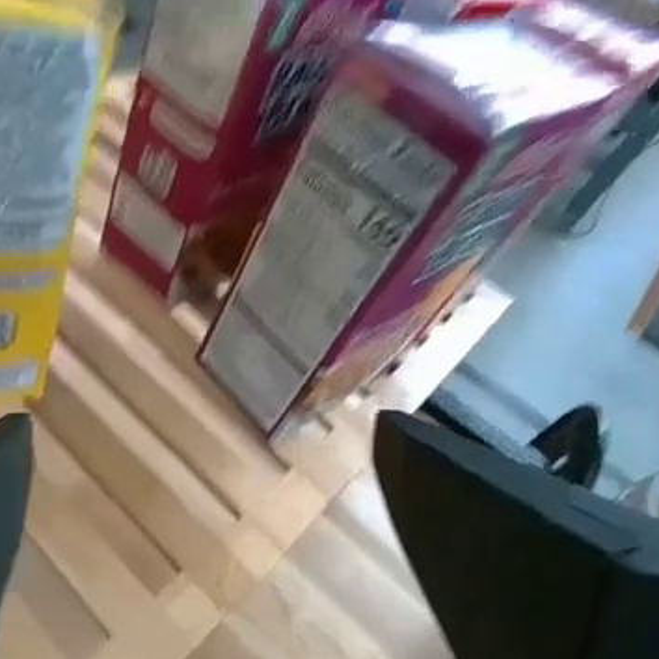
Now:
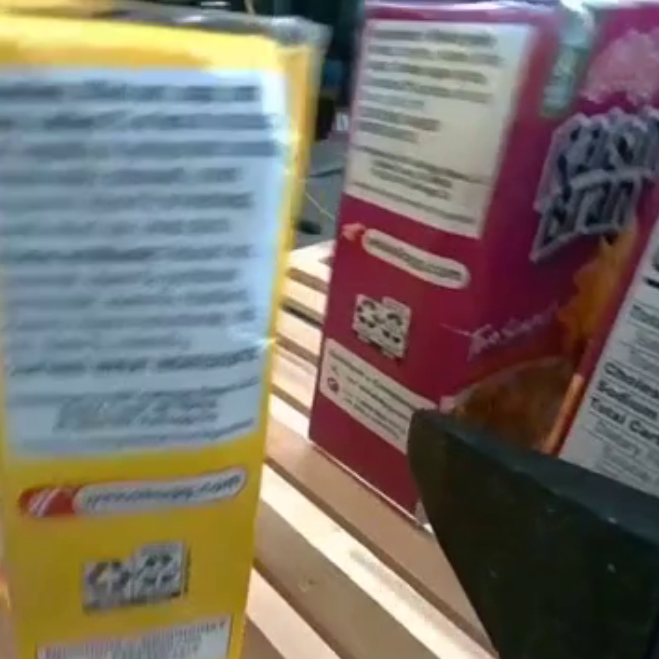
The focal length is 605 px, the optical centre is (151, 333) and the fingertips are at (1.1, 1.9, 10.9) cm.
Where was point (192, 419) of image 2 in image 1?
[25, 238]
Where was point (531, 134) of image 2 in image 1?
[261, 62]
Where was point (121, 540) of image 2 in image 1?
out of view
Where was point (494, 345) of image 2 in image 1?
[224, 194]
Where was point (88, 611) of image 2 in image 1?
out of view
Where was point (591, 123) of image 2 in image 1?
[300, 57]
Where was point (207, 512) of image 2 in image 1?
[30, 296]
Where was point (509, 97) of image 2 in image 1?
[251, 35]
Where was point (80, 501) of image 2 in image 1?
out of view
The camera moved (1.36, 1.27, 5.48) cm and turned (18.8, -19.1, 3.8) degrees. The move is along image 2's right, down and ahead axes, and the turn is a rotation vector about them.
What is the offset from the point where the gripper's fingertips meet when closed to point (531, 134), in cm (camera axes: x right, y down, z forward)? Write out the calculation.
Match in image 1: (261, 62)
Lens distortion: small
Corrected for the turn = (261, 62) rotated by (-18.8, 19.1, -3.8) degrees = (458, 247)
Disparity in y = 247 - 134 = 113 px
Pixels from centre = 247 - 333 = -86 px
Depth = (focal length * move down - pixels from centre * move ahead) / disparity = (605 * 1.27 - (-86) * 5.48) / 113 = (768.35 - (-471.28)) / 113 = 1239.63 / 113 = 11.0 cm
Right of the camera = (x - centre x) * depth / focal length = (531 - 151) * 11.0 / 605 = 6.9 cm
Down from the camera = (y - centre y) * depth / focal length = (134 - 333) * 11.0 / 605 = -3.6 cm
Offset = (right, down, depth) - fingertips = (6.9, -3.6, 11.0) - (1.1, 1.9, 10.9) = (5.8, -5.5, 0.1) cm
Between the fingers? no
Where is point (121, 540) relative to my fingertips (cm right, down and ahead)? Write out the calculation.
Match in image 1: out of view, so can't triangulate
Depth by eye: about 9.4 cm
Right of the camera = (x - centre x) * depth / focal length = (121 - 151) * 9.4 / 605 = -0.5 cm
Down from the camera = (y - centre y) * depth / focal length = (540 - 333) * 9.4 / 605 = 3.2 cm
Offset = (right, down, depth) - fingertips = (-0.5, 3.2, 9.4) - (1.1, 1.9, 10.9) = (-1.6, 1.3, -1.5) cm
Between the fingers? yes
